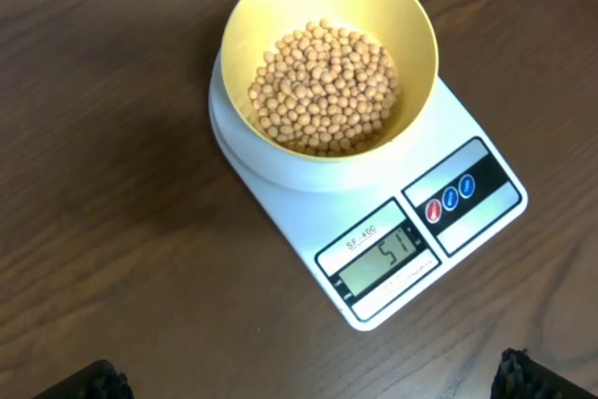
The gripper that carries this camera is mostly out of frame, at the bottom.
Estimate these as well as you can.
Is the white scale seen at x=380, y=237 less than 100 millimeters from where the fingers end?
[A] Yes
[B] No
B
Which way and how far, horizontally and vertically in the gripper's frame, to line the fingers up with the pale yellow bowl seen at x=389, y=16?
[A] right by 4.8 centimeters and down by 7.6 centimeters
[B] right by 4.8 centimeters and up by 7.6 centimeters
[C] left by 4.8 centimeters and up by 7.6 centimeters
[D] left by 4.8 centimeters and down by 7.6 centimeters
B
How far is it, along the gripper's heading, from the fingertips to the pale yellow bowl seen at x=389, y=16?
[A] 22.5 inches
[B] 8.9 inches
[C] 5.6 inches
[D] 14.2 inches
B
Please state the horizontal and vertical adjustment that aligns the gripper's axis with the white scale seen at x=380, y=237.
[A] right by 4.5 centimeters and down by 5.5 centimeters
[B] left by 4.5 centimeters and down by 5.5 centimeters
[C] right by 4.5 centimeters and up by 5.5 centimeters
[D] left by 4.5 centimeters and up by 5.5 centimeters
A
